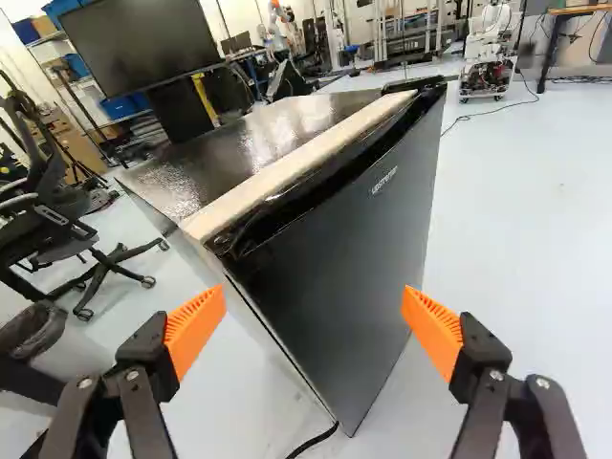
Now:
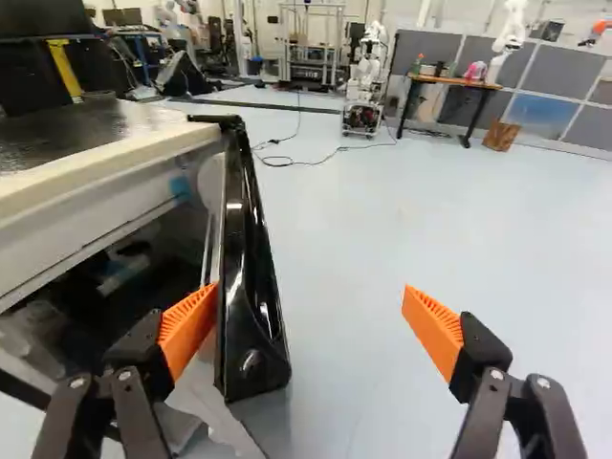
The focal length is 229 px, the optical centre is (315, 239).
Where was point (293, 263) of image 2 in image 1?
[428, 249]
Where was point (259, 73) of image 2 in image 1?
[353, 61]
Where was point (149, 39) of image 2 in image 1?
[257, 58]
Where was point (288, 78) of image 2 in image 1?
[385, 58]
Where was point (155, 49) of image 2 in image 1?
[262, 65]
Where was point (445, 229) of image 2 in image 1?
out of view
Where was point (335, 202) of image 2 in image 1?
[466, 180]
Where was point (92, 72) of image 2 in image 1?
[222, 97]
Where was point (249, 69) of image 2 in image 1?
[341, 61]
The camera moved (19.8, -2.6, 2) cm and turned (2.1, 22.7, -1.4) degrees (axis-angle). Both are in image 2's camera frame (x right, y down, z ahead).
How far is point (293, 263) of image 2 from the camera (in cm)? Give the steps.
In image 1: (428, 249)
Lens distortion: small
Without the rotation = (428, 249) rotated by (-2.1, -22.7, 1.4) degrees = (329, 258)
Shift in x = 329 - 293 = 36 px
Pixels from centre = 329 - 315 = 14 px
Depth = (focal length * move right - pixels from centre * move ahead) / shift = (229 * 19.8 - 14 * 2) / 36 = (4534.2 - 28) / 36 = 4506.2 / 36 = 125.2 cm
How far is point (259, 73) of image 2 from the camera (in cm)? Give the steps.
In image 1: (353, 61)
Lens distortion: small
Without the rotation = (353, 61) rotated by (-2.1, -22.7, 1.4) degrees = (265, 72)
Shift in x = 265 - 259 = 6 px, too small to triangulate
Depth by eye ~ 690.5 cm
